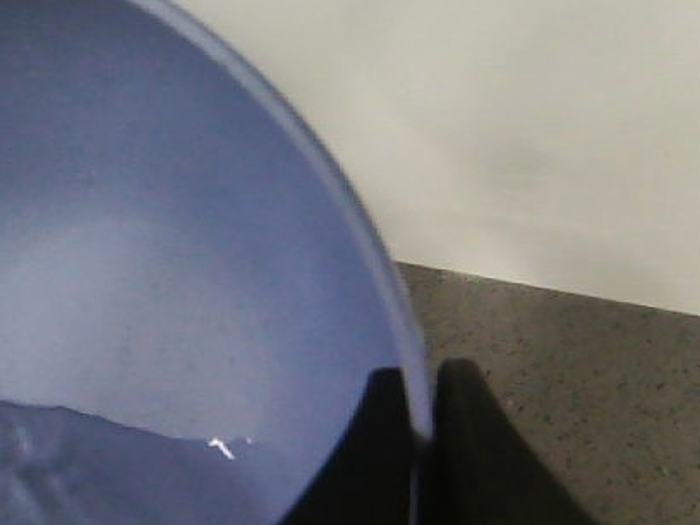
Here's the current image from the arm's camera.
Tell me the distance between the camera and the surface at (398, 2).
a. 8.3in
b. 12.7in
b
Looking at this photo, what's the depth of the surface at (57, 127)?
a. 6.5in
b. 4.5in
a
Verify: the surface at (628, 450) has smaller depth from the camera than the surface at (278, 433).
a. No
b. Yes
a
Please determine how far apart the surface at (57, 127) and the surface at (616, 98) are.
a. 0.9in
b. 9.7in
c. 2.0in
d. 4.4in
b
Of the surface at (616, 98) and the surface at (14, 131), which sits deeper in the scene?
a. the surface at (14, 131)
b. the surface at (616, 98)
b
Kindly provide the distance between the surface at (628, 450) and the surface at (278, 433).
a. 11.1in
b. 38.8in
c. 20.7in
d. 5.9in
a
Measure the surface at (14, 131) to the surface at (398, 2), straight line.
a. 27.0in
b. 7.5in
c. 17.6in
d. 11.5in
b
